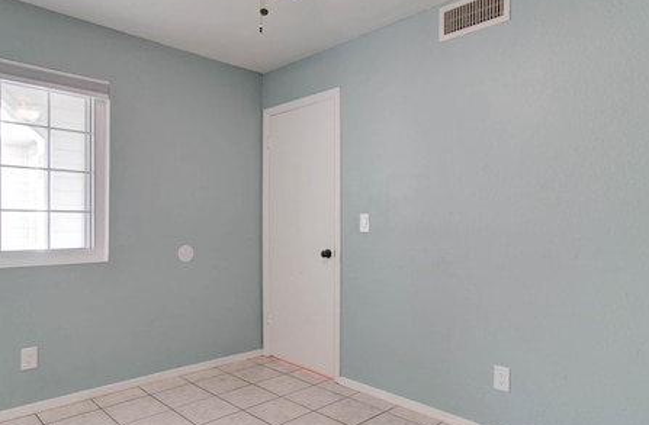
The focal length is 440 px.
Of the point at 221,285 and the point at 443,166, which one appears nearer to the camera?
the point at 443,166

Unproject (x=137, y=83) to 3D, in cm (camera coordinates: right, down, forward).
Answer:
(-133, -91, 308)

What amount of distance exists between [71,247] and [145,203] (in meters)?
0.57

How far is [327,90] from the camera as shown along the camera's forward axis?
333cm

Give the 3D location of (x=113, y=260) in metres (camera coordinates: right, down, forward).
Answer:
(-1.45, 0.33, 2.90)

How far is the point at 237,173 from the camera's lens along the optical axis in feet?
12.1

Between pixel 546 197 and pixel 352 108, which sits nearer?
pixel 546 197

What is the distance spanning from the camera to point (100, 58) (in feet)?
9.48

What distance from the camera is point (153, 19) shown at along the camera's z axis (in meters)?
2.82

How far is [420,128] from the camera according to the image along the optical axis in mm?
2770

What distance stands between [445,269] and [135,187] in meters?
2.16

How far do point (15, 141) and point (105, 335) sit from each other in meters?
1.35

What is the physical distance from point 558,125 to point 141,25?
2.58m

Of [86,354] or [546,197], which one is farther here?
[86,354]

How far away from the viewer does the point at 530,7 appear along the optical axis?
7.70 ft

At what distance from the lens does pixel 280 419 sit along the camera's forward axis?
2.52 meters

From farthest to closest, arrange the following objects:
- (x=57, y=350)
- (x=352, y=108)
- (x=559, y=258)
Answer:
(x=352, y=108) > (x=57, y=350) > (x=559, y=258)

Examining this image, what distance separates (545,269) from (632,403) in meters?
0.68

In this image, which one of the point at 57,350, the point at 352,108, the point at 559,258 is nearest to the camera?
the point at 559,258

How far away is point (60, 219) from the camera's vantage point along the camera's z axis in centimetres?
273

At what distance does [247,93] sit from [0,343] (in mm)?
2559

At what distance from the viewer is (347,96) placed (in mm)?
3195

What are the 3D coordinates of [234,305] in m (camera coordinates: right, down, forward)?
(-0.77, 0.79, 3.61)
